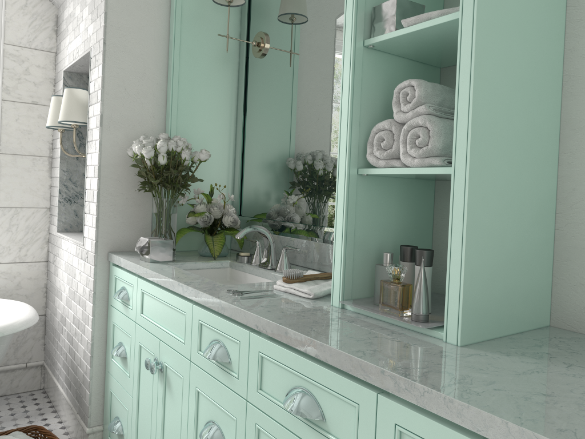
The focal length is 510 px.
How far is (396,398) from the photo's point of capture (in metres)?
1.08

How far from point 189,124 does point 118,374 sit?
138 cm

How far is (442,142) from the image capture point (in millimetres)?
1414

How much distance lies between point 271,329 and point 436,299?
635 millimetres

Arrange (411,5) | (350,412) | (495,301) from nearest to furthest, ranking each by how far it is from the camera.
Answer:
(350,412)
(495,301)
(411,5)

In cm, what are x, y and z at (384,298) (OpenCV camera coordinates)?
(239, 262, 1321)

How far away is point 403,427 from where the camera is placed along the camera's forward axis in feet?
3.41

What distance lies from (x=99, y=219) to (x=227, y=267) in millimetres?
727

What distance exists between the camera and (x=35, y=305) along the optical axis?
3.61 m

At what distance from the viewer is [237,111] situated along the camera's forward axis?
3062 millimetres

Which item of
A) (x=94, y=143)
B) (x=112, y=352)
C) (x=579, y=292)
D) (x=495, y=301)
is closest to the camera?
(x=495, y=301)

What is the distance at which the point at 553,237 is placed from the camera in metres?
1.51

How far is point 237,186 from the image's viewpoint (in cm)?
303

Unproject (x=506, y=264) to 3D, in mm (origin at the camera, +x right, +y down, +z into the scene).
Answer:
(580, 181, 1372)

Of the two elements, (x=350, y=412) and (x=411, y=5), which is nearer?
(x=350, y=412)

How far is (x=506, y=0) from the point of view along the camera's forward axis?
1326 millimetres

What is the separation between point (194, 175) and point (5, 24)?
6.38 feet

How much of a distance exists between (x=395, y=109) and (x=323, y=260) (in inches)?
39.8

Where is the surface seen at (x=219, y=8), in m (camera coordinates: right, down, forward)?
(-0.43, -1.12, 2.98)

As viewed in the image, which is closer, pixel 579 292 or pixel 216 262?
pixel 579 292

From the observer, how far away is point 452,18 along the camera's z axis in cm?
136

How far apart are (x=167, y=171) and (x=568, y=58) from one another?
78.5 inches

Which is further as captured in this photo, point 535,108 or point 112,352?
point 112,352
